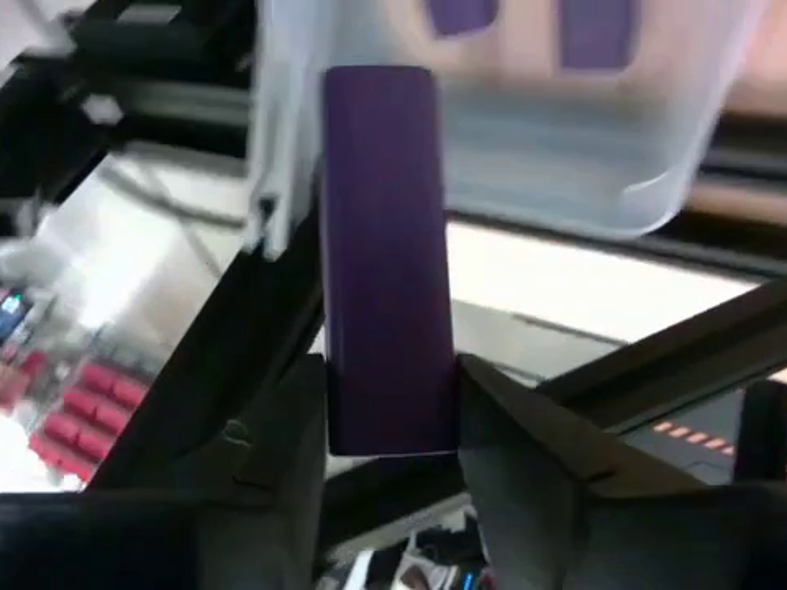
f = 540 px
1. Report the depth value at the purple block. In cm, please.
10.4 centimetres, roughly.
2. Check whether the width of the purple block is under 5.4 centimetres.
Yep
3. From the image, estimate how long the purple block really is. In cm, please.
About 7.7 centimetres, I think.
